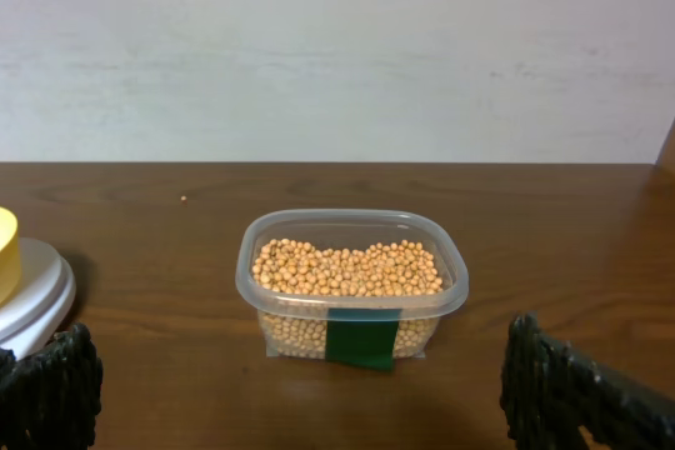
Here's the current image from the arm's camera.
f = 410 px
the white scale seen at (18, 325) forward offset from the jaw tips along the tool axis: 15 centimetres
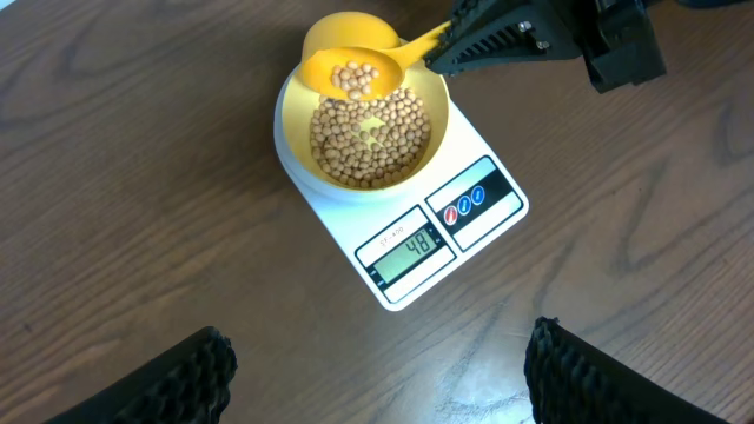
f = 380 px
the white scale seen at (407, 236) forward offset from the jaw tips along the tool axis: 21 centimetres
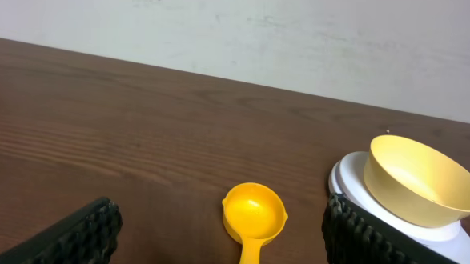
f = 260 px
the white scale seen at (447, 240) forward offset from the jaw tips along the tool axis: 12 centimetres
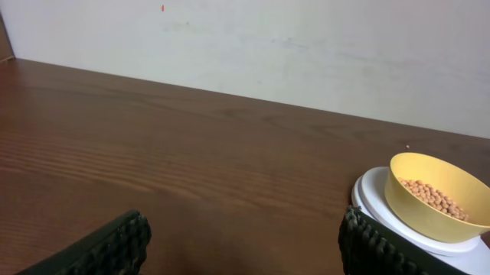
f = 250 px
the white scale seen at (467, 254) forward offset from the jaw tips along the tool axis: 12 centimetres
